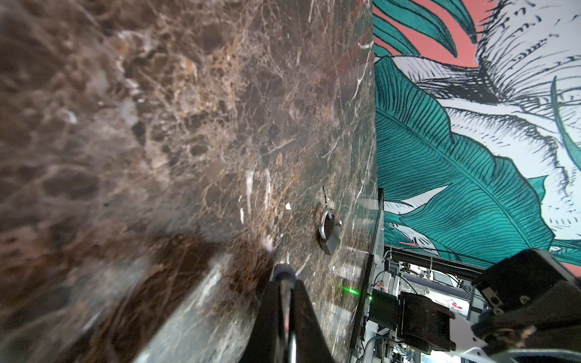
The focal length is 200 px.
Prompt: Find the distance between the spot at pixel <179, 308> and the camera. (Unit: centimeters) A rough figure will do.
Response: 8 centimeters

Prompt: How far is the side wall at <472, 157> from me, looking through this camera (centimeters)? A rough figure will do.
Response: 47 centimeters

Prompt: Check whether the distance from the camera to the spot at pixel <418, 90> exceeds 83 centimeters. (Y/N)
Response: N

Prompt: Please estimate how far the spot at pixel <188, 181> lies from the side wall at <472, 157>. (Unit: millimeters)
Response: 614 millimeters

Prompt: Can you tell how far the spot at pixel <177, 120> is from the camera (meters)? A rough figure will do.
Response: 0.08 meters

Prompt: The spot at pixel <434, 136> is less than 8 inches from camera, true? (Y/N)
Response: N

